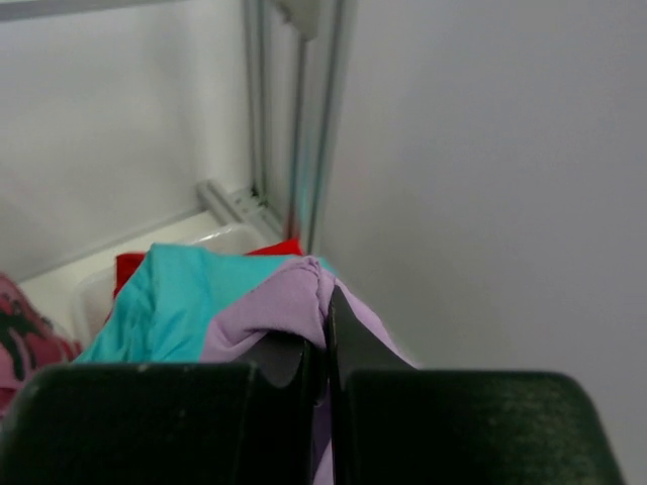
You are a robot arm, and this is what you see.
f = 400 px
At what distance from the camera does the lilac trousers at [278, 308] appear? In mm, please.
102 mm
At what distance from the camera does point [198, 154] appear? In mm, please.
707 mm
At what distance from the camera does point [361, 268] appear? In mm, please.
656 mm
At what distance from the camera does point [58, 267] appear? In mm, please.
657 mm
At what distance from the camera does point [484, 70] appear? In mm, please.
349 mm
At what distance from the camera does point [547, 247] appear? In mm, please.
376 mm
